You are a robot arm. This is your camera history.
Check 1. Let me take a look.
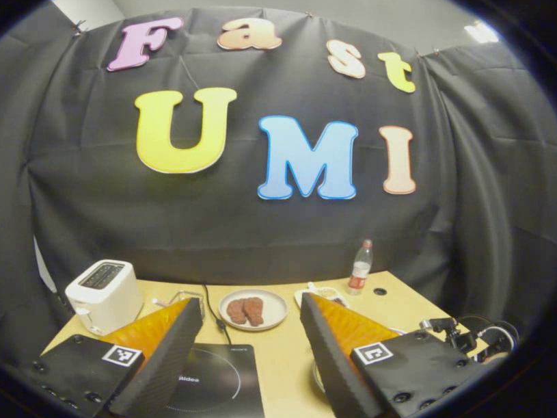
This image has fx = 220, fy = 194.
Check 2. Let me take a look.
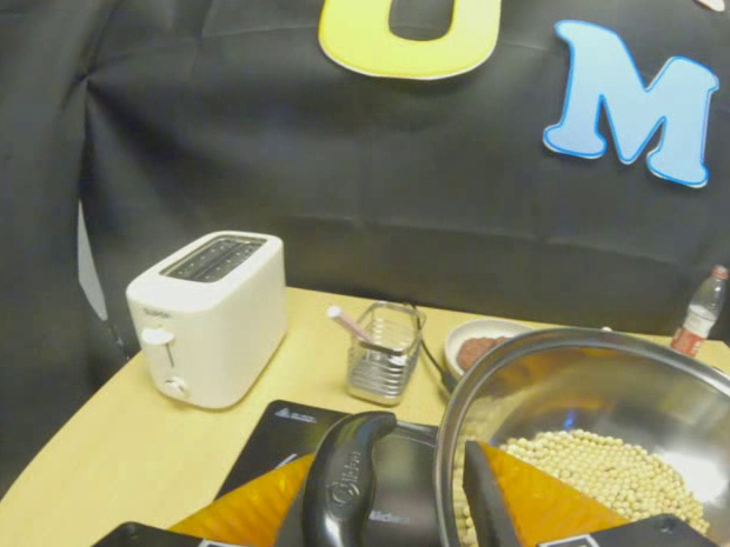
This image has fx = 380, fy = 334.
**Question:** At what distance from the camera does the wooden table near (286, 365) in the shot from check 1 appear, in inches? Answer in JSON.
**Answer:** {"value_in": 15.9}

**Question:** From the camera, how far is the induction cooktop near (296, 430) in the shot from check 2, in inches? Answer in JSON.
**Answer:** {"value_in": 14.7}

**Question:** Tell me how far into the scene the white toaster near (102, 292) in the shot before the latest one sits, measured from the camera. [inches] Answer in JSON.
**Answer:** {"value_in": 14.2}

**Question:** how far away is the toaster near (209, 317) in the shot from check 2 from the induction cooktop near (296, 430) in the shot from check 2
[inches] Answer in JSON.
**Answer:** {"value_in": 6.6}

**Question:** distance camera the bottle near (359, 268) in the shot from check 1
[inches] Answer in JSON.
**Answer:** {"value_in": 28.6}

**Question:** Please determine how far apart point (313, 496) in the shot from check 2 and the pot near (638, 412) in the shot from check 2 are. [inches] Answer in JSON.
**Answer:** {"value_in": 9.6}

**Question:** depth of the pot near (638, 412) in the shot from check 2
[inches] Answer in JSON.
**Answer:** {"value_in": 7.9}

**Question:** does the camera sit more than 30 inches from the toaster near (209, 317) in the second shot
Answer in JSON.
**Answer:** {"value": false}

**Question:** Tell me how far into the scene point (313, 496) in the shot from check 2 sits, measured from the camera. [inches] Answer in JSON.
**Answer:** {"value_in": 3.6}

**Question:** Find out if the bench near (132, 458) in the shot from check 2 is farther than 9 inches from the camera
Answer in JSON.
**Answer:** {"value": true}

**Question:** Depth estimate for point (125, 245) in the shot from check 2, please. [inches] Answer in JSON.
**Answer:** {"value_in": 29.6}

